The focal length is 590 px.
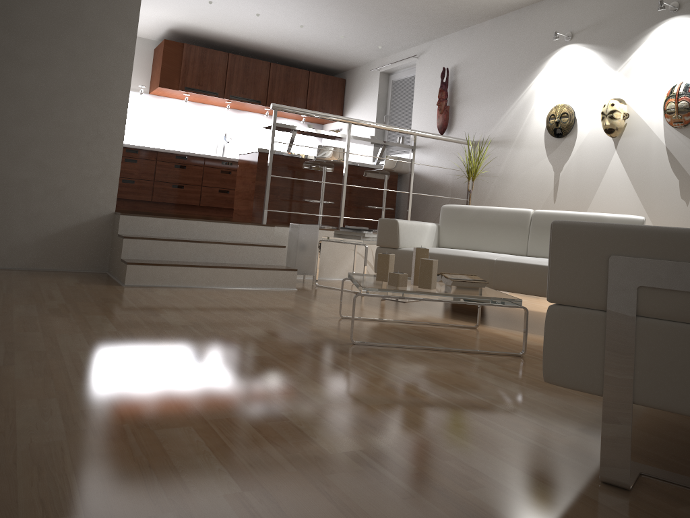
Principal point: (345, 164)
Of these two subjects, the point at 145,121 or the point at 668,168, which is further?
the point at 145,121

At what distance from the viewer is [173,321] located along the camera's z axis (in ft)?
9.00

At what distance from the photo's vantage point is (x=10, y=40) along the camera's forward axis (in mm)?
4158

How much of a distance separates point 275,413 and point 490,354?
4.39 ft

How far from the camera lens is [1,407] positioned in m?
1.45

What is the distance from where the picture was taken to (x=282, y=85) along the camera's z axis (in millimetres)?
8419

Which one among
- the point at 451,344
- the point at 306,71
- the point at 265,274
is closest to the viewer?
the point at 451,344

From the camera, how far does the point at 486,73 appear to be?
6231 mm

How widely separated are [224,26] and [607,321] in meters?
6.67

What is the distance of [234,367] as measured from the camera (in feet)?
6.62

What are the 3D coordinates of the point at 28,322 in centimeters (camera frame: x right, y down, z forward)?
(-132, 66, 246)

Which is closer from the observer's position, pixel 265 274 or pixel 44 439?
pixel 44 439

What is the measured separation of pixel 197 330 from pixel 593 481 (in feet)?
5.75

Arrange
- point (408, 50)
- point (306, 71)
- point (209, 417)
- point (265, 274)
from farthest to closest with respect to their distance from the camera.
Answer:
point (306, 71)
point (408, 50)
point (265, 274)
point (209, 417)

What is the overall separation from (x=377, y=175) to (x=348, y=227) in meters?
2.20

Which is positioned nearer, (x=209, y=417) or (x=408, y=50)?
(x=209, y=417)

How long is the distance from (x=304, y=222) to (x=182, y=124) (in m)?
2.78

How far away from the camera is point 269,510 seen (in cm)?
106

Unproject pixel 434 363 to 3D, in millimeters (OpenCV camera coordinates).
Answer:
(356, 792, 2353)

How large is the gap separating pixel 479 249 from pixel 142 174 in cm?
469

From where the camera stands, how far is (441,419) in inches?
65.4

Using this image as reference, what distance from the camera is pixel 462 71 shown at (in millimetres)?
6583

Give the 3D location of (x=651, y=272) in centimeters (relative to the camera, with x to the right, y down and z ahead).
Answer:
(68, 24, 130)
